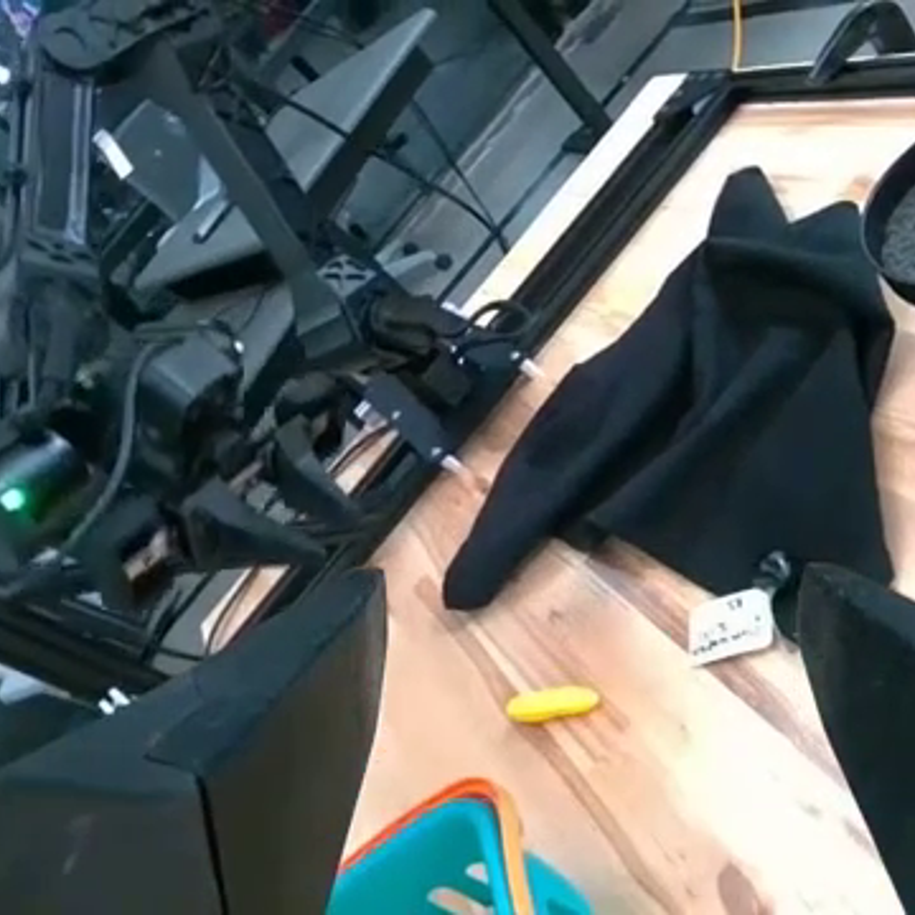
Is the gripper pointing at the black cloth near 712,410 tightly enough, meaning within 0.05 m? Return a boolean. false
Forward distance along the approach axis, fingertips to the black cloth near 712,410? about 0.376 m
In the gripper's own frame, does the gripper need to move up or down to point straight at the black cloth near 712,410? down
